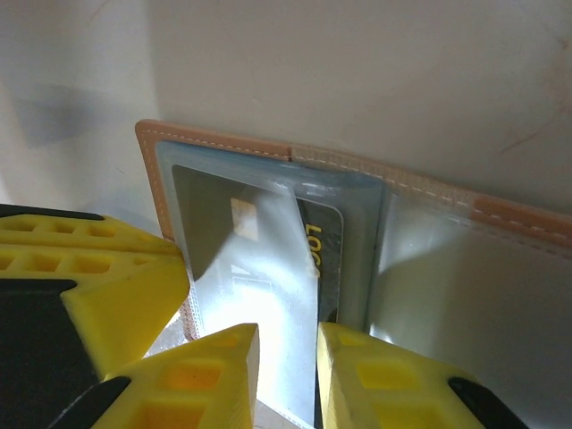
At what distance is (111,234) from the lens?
0.126m

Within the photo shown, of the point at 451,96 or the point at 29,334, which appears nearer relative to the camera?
the point at 451,96

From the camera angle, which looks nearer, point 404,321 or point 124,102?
point 404,321

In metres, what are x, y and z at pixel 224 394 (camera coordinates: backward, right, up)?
(-0.059, -0.010, -0.030)

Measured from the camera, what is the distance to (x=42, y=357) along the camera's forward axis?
9.0cm

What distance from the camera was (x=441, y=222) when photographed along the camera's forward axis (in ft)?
0.239

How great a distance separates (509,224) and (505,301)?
17 mm

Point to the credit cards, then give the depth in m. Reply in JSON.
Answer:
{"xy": [234, 242], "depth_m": 0.100}

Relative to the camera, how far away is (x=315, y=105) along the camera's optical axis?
0.080m

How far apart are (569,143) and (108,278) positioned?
0.107 metres

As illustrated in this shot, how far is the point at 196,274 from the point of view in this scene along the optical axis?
12.0 centimetres

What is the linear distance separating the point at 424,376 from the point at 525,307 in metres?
0.025

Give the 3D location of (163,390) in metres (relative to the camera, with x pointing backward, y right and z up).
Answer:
(-0.061, -0.021, -0.031)

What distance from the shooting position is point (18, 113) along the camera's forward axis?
189mm

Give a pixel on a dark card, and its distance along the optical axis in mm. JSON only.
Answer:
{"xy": [330, 259], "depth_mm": 82}

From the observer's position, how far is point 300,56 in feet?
0.253

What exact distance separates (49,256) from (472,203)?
111 mm

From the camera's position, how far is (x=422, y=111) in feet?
0.219

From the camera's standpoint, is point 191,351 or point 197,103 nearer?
point 191,351
